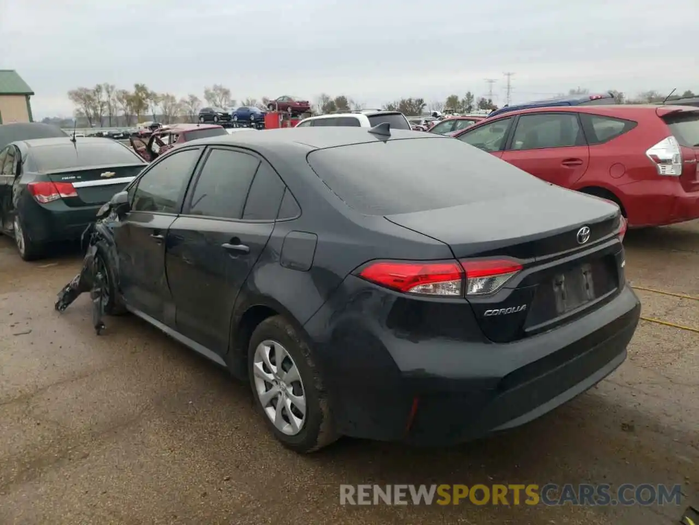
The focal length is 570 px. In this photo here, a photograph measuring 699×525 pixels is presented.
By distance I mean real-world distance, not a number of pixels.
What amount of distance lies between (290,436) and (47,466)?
4.21ft

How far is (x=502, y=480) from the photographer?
2750mm

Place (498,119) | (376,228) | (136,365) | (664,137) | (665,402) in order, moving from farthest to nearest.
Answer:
1. (498,119)
2. (664,137)
3. (136,365)
4. (665,402)
5. (376,228)

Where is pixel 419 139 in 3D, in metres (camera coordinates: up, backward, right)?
(0.80, -3.69, 0.46)

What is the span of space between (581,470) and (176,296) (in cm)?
259

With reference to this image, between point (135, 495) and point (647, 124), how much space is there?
238 inches

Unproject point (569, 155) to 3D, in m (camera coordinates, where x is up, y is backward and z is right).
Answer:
(1.26, -6.67, 2.59)

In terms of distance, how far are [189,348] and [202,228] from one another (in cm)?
83

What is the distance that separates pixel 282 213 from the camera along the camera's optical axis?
2939 millimetres

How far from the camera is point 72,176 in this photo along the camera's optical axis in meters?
6.94

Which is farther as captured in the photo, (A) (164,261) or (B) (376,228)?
(A) (164,261)

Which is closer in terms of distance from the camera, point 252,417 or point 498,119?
point 252,417

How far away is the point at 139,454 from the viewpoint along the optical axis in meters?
3.04

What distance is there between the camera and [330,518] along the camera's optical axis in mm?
2523

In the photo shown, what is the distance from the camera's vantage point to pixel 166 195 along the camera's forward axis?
13.1ft

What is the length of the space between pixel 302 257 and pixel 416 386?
0.82m

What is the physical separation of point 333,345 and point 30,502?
165 cm

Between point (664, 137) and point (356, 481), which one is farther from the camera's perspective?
point (664, 137)

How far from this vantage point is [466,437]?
238 centimetres

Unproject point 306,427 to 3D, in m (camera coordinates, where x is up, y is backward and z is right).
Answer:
(-0.81, -2.79, -0.21)

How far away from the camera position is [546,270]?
2.46m

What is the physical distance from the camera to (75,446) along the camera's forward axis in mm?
3141

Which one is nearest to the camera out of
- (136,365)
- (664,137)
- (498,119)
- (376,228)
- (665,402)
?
(376,228)
